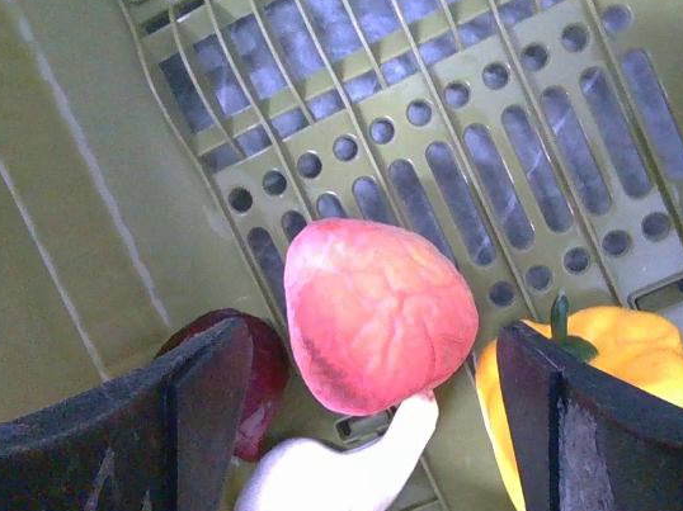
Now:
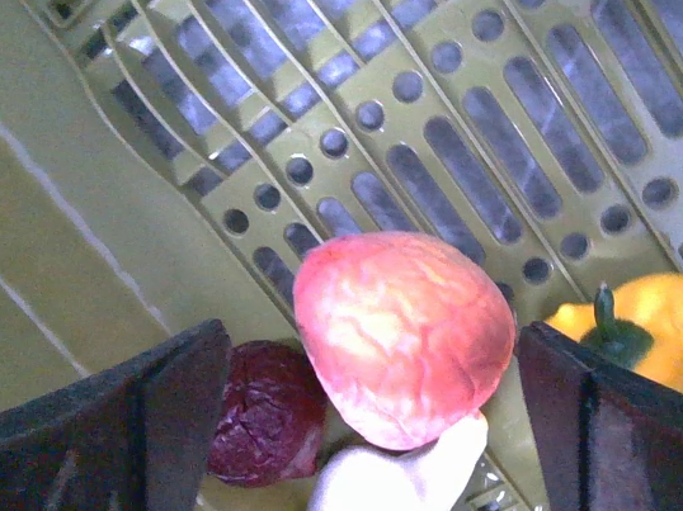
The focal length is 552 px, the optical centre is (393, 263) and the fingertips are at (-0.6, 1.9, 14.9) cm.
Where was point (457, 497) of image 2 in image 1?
[393, 499]
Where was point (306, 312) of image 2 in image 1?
[297, 267]
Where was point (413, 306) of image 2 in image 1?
[396, 273]
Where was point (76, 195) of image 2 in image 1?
[99, 146]
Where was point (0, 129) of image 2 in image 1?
[47, 74]
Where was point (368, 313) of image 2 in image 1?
[355, 272]
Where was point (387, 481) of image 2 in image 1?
[330, 468]
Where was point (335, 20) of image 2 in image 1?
[371, 46]
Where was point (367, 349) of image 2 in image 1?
[349, 302]
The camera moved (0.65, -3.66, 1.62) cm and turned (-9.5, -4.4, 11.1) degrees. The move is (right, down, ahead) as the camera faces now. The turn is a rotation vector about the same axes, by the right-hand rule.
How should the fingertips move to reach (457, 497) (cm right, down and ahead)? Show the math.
Match in image 1: (393, 499)
Lens distortion: small
Corrected for the turn = (393, 499) rotated by (9.5, 4.4, -11.1) degrees = (469, 390)
Parallax in y = 390 - 497 = -107 px
Pixels from centre = 390 - 263 = 127 px
Depth = (focal length * move down - pixels from centre * move ahead) / parallax = (552 * (-3.66) - 127 * 1.62) / (-107) = (-2020.32 - 205.74) / (-107) = -2226.06 / (-107) = 20.8 cm
Right of the camera = (x - centre x) * depth / focal length = (457 - 393) * 20.8 / 552 = 2.4 cm
Down from the camera = (y - centre y) * depth / focal length = (497 - 263) * 20.8 / 552 = 8.8 cm
From the fingertips = (right, down, depth) - fingertips = (2.4, 8.8, 20.8) - (-0.6, 1.9, 14.9) = (3.0, 6.9, 5.9) cm
Would the fingertips close on that exact spot? no
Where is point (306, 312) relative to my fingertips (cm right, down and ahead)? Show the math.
Match in image 1: (297, 267)
Lens distortion: small
Corrected for the turn = (297, 267) rotated by (9.5, 4.4, -11.1) degrees = (333, 190)
Parallax in y = 190 - 312 = -122 px
Pixels from centre = 190 - 263 = -73 px
Depth = (focal length * move down - pixels from centre * move ahead) / parallax = (552 * (-3.66) - (-73) * 1.62) / (-122) = (-2020.32 - (-118.26)) / (-122) = -1902.06 / (-122) = 15.6 cm
Right of the camera = (x - centre x) * depth / focal length = (306 - 393) * 15.6 / 552 = -2.5 cm
Down from the camera = (y - centre y) * depth / focal length = (312 - 263) * 15.6 / 552 = 1.4 cm
From the fingertips = (right, down, depth) - fingertips = (-2.5, 1.4, 15.6) - (-0.6, 1.9, 14.9) = (-1.9, -0.5, 0.7) cm
Would the fingertips close on that exact spot? maybe
